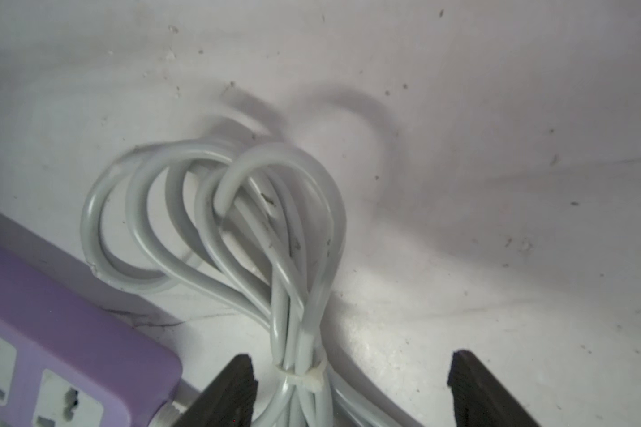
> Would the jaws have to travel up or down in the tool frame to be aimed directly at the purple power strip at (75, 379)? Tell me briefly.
The gripper should go down.
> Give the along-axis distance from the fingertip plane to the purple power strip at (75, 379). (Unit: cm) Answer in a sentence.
The purple power strip at (75, 379) lies ahead of the gripper tips, along the gripper axis, by 2.4 centimetres.
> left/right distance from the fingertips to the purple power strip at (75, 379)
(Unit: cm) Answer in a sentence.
With respect to the gripper tips, the lateral displacement of the purple power strip at (75, 379) is 12.5 centimetres to the left.
